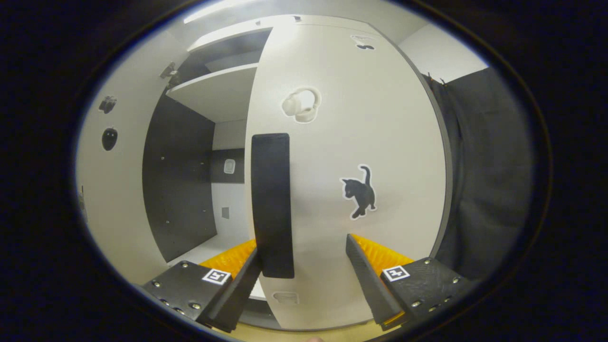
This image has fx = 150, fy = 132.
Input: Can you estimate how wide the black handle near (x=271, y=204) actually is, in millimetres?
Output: 29
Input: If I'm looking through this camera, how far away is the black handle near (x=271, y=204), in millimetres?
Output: 107
